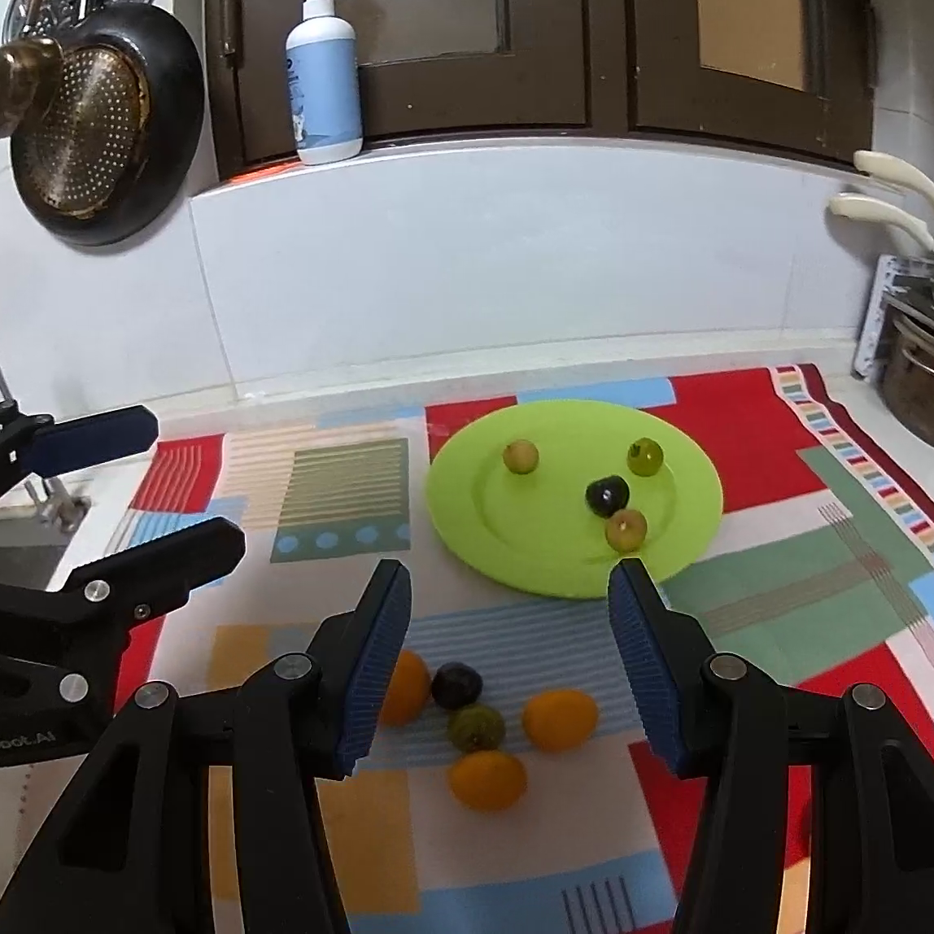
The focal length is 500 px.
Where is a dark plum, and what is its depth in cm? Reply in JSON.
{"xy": [606, 495], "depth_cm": 33.8}
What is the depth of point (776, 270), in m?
0.458
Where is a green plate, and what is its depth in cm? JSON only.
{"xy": [503, 528], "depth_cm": 34.5}
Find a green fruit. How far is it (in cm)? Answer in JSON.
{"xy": [476, 727], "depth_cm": 20.7}
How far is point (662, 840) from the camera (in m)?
0.169
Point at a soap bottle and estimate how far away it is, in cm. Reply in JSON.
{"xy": [324, 80], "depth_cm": 30.6}
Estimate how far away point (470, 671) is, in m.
0.234
